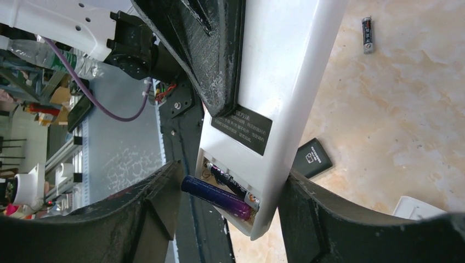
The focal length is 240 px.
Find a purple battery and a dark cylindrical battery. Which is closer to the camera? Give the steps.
Purple battery: at (194, 186), depth: about 13.3 cm
Dark cylindrical battery: at (367, 30), depth: about 27.0 cm
Comparison: 13.3 < 27.0
Closer: purple battery
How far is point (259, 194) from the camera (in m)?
0.11
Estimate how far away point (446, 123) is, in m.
0.22
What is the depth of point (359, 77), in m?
0.28
